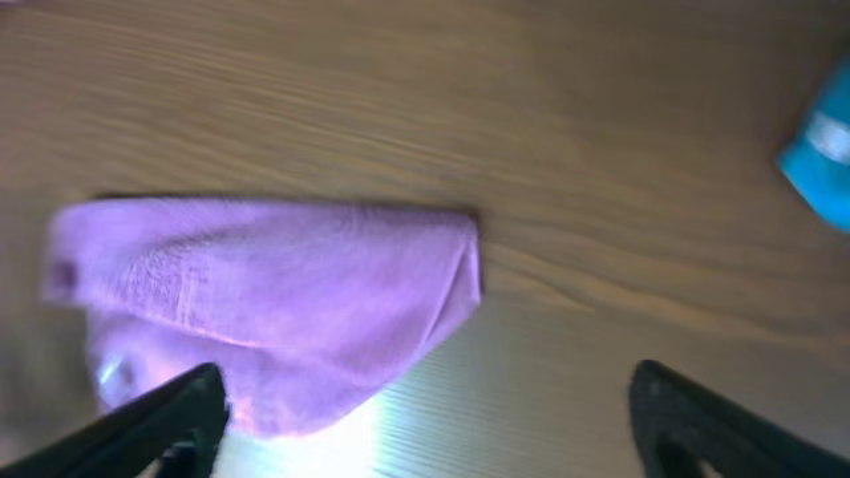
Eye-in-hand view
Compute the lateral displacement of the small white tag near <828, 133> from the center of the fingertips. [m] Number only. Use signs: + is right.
+0.245
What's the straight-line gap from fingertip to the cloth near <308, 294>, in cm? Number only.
24.3
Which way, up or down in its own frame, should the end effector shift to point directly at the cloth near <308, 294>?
down
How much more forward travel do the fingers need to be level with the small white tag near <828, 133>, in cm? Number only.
19.1
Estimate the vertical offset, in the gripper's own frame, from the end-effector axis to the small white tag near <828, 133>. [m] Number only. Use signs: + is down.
-0.021
